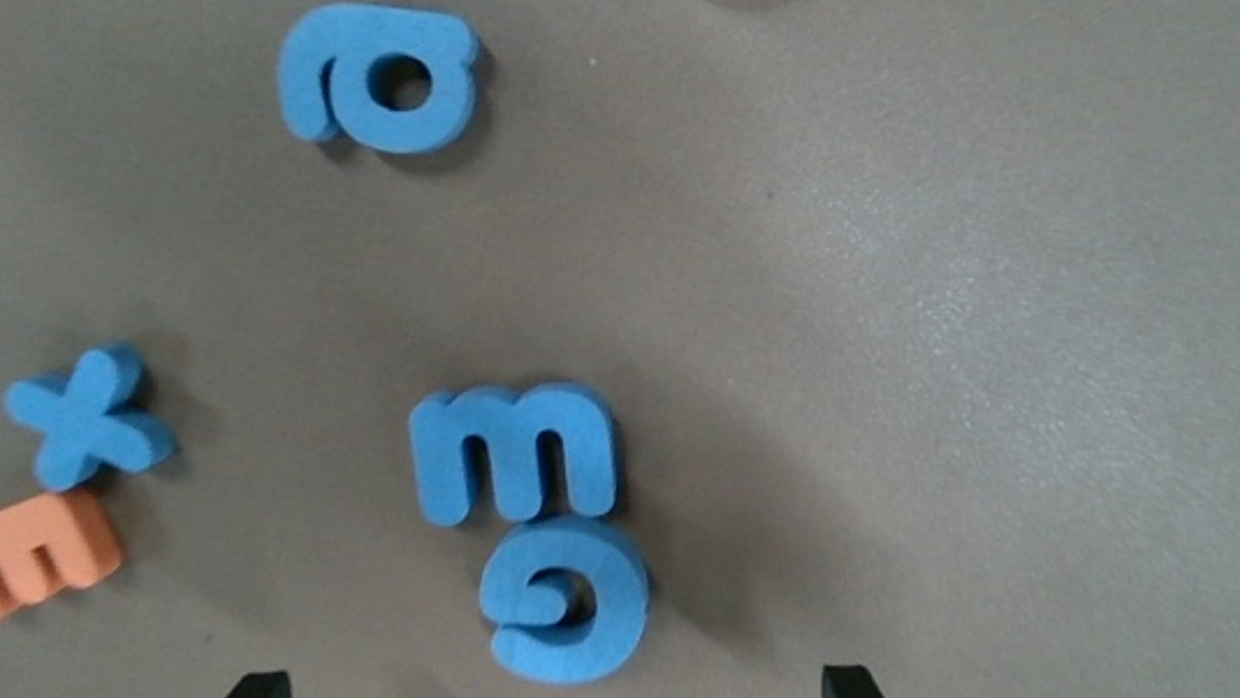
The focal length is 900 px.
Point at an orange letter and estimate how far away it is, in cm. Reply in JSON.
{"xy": [26, 566], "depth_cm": 17.2}
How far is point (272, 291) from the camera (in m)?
0.167
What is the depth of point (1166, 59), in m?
0.150
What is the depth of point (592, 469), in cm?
16.2
